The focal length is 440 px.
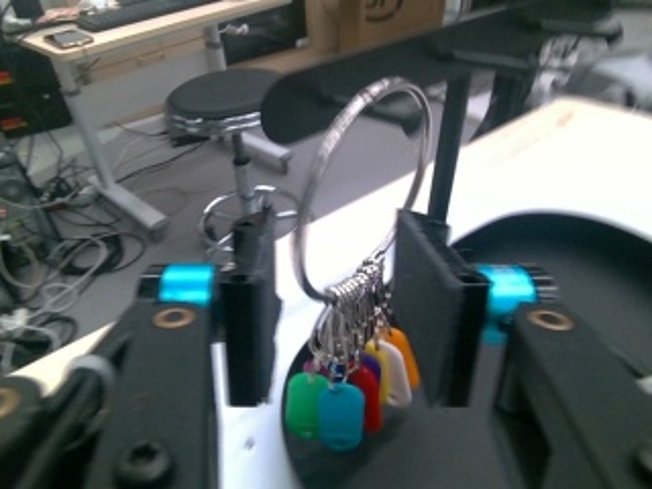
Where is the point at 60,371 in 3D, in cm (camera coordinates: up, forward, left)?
(-9.4, 31.3, 19.6)

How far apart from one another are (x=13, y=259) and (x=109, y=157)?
2.604 feet

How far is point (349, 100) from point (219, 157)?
1.840 m

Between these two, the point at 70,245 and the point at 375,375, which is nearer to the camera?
the point at 375,375

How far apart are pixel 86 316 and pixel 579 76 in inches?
79.84

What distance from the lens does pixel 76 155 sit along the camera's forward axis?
6.515ft

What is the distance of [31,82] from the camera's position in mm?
2079

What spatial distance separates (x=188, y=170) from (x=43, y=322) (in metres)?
0.867

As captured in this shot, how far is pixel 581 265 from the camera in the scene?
350 mm

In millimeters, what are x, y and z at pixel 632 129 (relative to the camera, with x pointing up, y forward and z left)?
(138, 551, -367)

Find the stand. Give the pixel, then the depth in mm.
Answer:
[451,123], 236 mm

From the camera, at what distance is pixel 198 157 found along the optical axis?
1.921 meters

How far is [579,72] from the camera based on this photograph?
185.4cm

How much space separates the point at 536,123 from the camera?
1.929 ft

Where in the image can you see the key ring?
(355, 184)

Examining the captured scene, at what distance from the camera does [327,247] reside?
0.399m

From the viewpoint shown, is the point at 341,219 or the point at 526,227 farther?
the point at 341,219

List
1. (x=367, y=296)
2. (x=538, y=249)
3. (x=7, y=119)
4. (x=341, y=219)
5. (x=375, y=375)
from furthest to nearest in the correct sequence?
1. (x=7, y=119)
2. (x=341, y=219)
3. (x=538, y=249)
4. (x=375, y=375)
5. (x=367, y=296)

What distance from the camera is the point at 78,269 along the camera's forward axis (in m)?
1.365
